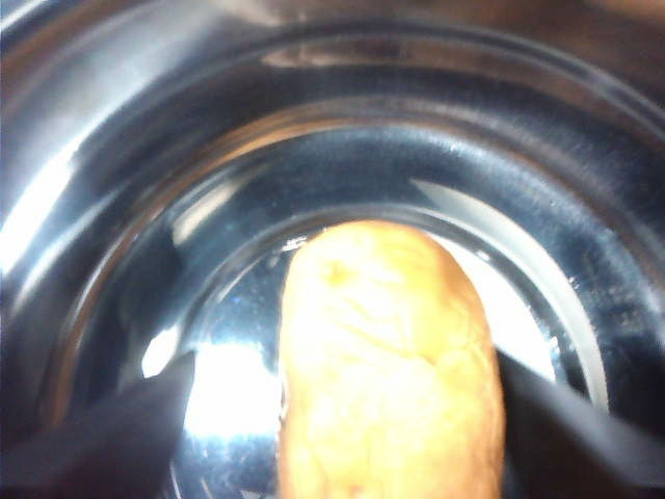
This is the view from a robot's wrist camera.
How much more depth does the surface at (141, 185) have than the potato @ (387, 364)? Reply in plain English.
Around 1.2 in deeper.
Tell me the distance between the camera and the surface at (343, 38). Reply in plain English.
4.2 in.
How far away from the viewer does the surface at (487, 479) sit? Reply in plain English.
Its depth is about 3.4 in.
Between the potato @ (387, 364) and the surface at (235, 160), how far is it? Reply in plain English.
I'd say 3.0 in.
